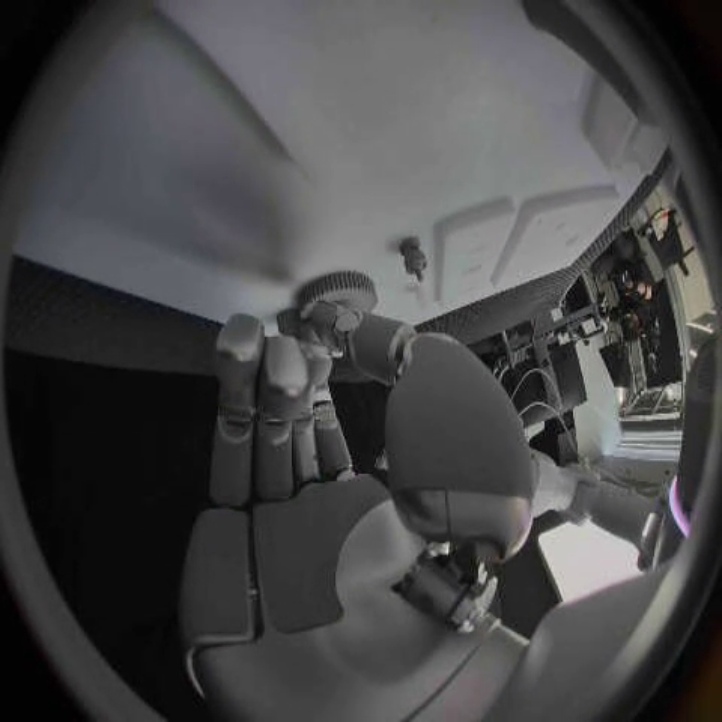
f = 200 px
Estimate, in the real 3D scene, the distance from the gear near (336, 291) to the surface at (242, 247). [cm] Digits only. 6.0
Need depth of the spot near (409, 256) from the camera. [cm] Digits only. 11.2
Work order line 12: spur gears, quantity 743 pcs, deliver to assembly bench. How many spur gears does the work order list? The work order lists 743 pcs of spur gears.
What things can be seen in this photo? A grey robot hand, a round toothed part at its fingertips, a small dark part on a pale table, shallow pale tray-like shapes, and equipment with cables in the background.
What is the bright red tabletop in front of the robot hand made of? The tabletop isn't bright red; it is a pale whitish grey, and its material isn't clear from the photo.
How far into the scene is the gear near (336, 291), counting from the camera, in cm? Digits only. 12.6
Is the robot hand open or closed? Closed in a pinch
